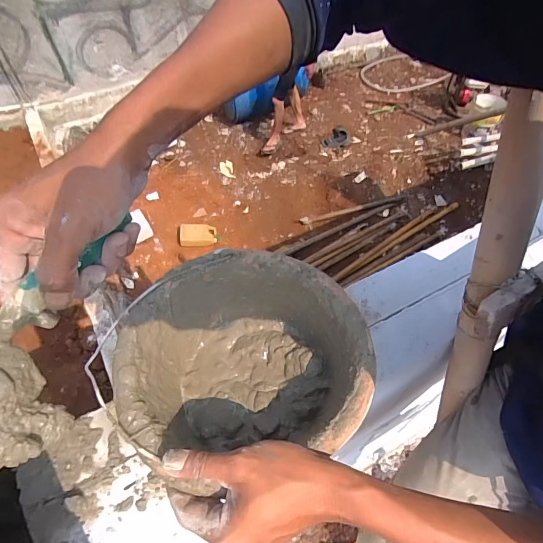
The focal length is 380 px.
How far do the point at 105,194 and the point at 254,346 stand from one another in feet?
0.965

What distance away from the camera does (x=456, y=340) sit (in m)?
0.562

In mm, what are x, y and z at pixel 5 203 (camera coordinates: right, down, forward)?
(-168, -43, 242)

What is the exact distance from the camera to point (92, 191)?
244mm

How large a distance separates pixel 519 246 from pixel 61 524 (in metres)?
0.605

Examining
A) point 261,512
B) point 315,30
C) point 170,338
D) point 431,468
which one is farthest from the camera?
point 431,468

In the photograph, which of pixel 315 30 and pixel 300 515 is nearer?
pixel 300 515

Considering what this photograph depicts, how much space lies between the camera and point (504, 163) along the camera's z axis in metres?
0.379

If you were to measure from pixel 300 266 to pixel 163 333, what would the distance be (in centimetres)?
17.3

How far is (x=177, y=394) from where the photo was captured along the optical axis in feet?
1.471

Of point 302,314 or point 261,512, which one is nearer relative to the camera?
point 261,512

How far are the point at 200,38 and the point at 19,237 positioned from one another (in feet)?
0.625

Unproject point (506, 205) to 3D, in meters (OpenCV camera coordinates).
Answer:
(0.246, -0.069, 0.403)

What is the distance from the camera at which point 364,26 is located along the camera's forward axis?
320 mm

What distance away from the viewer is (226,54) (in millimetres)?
294

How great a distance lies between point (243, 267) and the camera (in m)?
0.451

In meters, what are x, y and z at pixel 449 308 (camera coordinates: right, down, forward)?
(0.274, 0.058, 0.593)

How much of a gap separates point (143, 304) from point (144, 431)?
0.429 feet

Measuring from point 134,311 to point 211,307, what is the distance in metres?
0.102

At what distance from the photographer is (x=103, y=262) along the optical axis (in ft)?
0.944

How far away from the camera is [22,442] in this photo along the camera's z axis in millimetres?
257

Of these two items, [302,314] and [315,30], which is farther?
[302,314]

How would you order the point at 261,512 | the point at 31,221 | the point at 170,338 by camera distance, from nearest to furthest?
the point at 31,221 < the point at 261,512 < the point at 170,338
